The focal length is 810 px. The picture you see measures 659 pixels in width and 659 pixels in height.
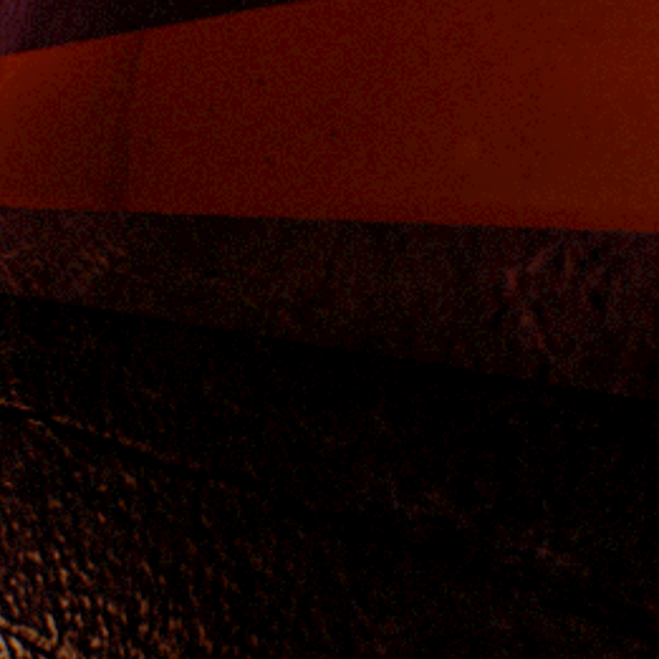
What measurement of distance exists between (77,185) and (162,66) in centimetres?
27

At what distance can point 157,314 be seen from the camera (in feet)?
4.38

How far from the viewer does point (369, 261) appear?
1054mm

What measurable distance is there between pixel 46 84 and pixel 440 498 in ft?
3.59

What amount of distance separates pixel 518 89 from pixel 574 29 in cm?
8

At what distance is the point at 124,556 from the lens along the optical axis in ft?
4.29

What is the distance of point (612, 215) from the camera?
867 mm

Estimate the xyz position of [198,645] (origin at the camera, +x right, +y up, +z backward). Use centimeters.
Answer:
(-20, -47, -119)

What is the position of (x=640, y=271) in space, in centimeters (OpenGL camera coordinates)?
(31, 6, -86)

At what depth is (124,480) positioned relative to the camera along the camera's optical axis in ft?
4.37

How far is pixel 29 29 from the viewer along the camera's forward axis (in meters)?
1.58

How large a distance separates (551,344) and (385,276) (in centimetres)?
23

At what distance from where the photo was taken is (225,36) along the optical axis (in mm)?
1244

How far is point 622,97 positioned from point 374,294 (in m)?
0.37

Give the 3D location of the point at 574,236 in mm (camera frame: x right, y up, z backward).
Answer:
(258, 100, -889)

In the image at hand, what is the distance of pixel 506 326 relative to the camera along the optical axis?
37.7 inches

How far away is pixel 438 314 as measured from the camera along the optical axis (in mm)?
1010
